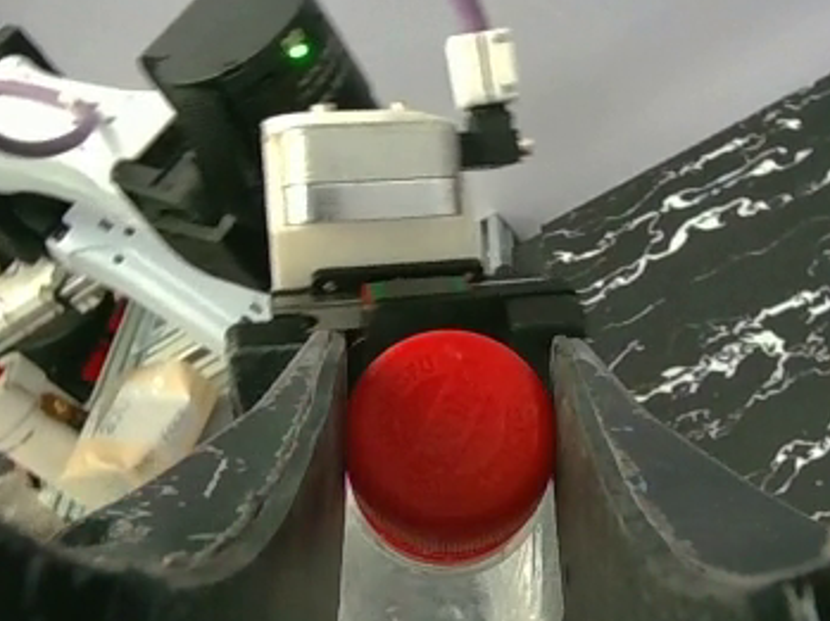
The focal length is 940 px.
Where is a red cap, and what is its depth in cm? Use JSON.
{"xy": [448, 424], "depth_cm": 12.9}
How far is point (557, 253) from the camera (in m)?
0.800
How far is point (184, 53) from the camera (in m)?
0.293
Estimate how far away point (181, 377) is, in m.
0.921
